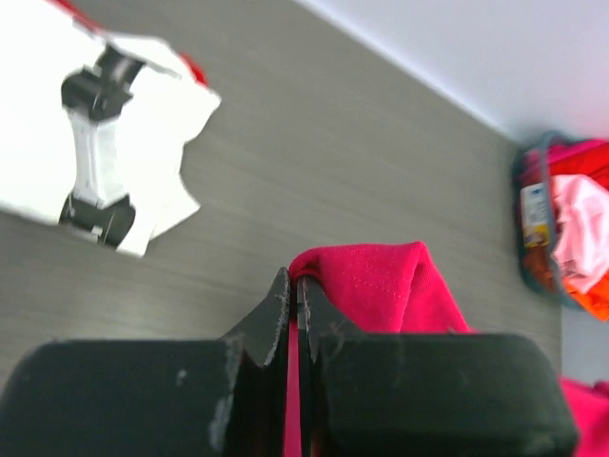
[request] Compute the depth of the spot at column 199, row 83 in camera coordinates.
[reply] approx. 48.1 cm
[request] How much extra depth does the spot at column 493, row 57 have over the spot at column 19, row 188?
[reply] approx. 31.6 cm
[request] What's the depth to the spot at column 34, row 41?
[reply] approx. 36.4 cm
